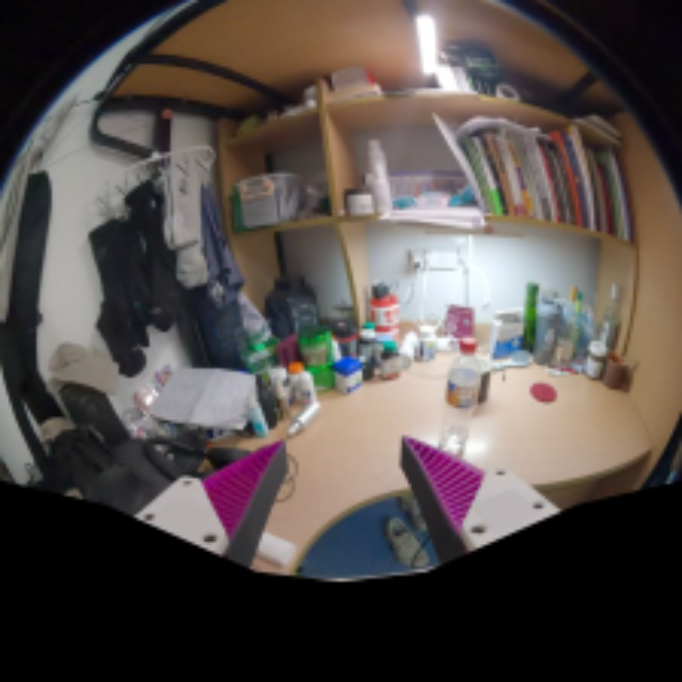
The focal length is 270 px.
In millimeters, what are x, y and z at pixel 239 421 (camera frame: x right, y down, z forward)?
(-246, 195, 577)

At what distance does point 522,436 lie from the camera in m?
0.484

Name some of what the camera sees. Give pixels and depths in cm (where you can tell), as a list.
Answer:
- wooden shelf [513, 223]
- pale wooden bench [522, 430]: 50.2 cm
- small cup [485, 385]: 61.3 cm
- blue seat [372, 543]: 92.8 cm
- green bottle [528, 315]: 76.1 cm
- ceiling strip lamp [427, 47]

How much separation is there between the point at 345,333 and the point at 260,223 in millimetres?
448

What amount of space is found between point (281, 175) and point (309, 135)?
0.290 meters

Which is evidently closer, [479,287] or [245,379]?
[245,379]

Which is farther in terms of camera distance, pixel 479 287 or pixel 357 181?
pixel 479 287

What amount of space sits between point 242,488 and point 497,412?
67.2 cm

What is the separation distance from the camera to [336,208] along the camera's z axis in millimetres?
673

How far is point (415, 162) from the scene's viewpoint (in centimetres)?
82.1

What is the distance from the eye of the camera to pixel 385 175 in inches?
24.84

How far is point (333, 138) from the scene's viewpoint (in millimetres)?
606

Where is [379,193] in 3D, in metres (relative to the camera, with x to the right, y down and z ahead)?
(0.099, -0.398, 0.642)

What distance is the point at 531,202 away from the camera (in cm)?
51.6

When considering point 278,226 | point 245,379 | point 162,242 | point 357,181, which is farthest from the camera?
point 357,181

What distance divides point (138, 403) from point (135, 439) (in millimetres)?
174

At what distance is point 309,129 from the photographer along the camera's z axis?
27.58 inches

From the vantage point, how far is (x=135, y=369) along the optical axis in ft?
1.694
